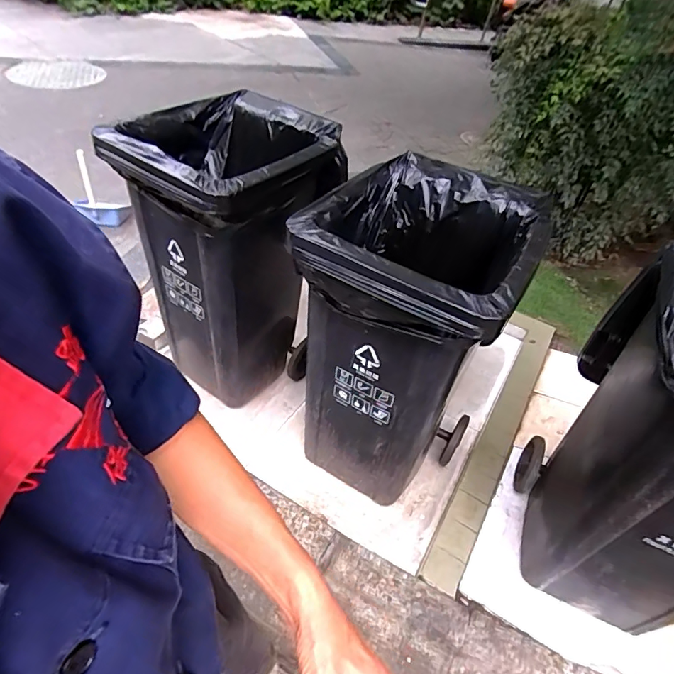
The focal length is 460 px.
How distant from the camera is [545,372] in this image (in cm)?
191.4

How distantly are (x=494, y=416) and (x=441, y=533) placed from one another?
1.781 feet

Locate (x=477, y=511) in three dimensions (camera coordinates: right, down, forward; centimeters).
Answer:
(42.7, 53.3, 139.8)

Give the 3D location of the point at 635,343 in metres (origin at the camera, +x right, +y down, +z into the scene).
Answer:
(0.749, 0.015, 1.152)

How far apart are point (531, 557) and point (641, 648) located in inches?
11.95

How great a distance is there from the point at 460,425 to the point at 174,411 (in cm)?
131.7

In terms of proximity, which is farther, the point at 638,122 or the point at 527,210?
the point at 638,122

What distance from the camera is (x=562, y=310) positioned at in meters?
2.17

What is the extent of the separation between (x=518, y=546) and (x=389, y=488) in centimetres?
40.1

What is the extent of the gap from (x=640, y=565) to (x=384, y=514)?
66.5 cm

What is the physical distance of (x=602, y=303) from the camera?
2.12 m

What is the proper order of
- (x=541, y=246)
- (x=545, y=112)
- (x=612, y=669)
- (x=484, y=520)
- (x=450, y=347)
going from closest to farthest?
1. (x=450, y=347)
2. (x=541, y=246)
3. (x=612, y=669)
4. (x=484, y=520)
5. (x=545, y=112)

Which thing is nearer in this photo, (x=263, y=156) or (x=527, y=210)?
(x=527, y=210)

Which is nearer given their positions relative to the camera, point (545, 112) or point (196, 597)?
point (196, 597)

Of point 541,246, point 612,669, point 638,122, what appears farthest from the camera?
point 638,122

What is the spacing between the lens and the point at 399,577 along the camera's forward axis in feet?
4.03

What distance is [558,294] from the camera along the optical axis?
2221 mm

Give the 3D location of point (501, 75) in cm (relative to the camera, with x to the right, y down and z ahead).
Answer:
(78.8, -124.8, 219.0)

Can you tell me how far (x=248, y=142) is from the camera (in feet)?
4.36

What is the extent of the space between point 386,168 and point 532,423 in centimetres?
108.9

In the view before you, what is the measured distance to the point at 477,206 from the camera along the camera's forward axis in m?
1.09

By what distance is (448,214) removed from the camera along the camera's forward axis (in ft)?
3.69

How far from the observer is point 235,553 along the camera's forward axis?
363mm
